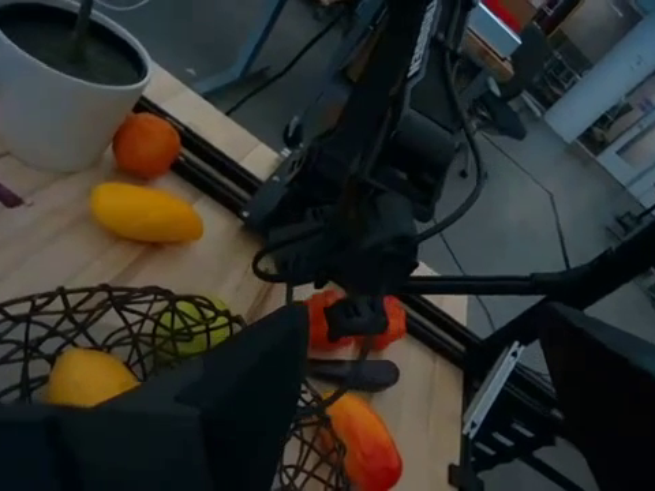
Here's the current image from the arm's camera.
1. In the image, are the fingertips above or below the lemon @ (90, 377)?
above
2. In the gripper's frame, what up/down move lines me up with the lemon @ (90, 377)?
down: 14.2 cm
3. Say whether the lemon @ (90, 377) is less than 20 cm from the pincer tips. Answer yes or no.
no
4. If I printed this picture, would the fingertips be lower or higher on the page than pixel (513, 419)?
higher
